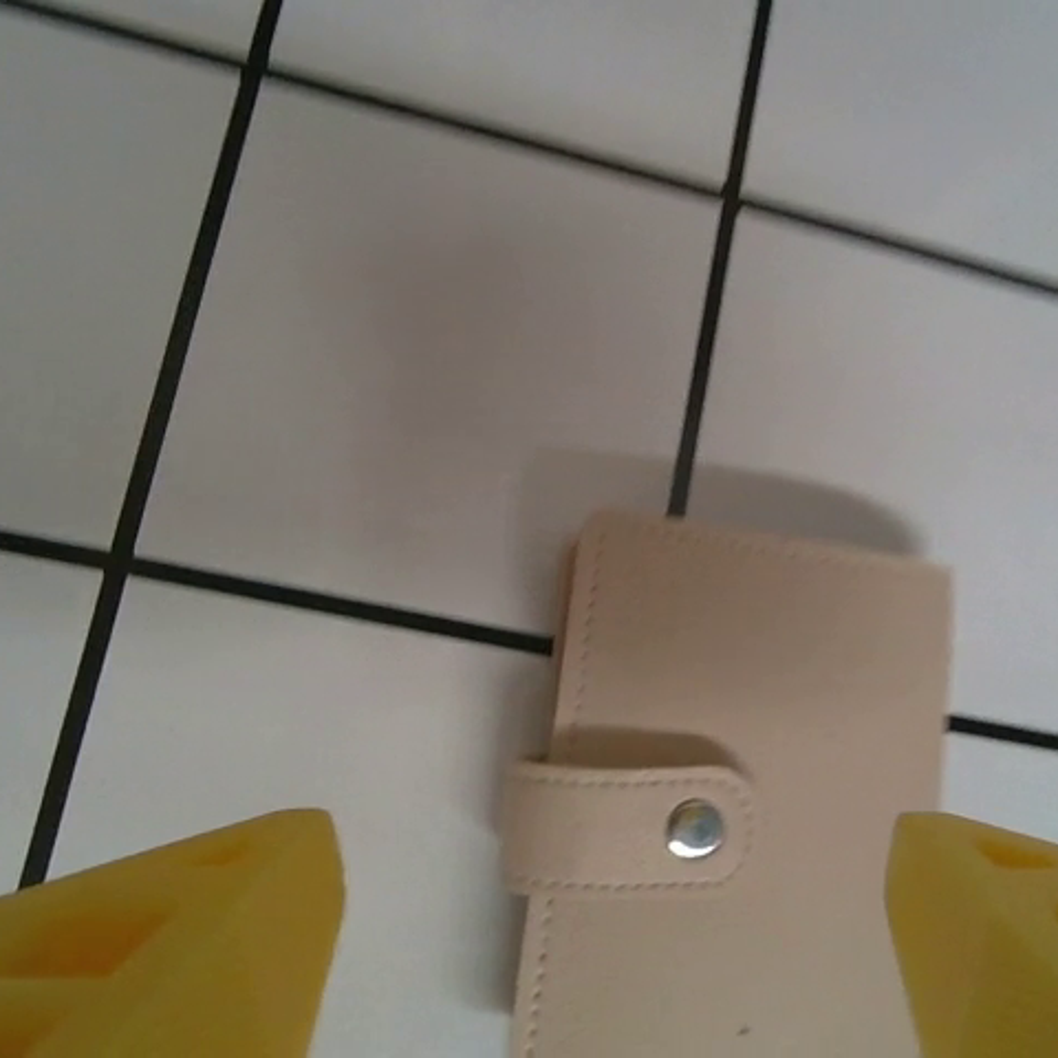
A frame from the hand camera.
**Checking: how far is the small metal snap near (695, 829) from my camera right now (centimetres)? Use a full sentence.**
The small metal snap near (695, 829) has a depth from the camera of 14.8 centimetres.

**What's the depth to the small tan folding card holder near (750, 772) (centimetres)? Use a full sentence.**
In camera coordinates, the small tan folding card holder near (750, 772) has a depth of 15.8 centimetres.

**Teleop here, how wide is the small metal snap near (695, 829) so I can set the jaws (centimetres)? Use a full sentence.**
To grasp the small metal snap near (695, 829), the gripper must open about 1.1 centimetres.

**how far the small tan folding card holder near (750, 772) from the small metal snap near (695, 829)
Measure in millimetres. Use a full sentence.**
The vector from the small tan folding card holder near (750, 772) to the small metal snap near (695, 829) has a length of 17 millimetres.

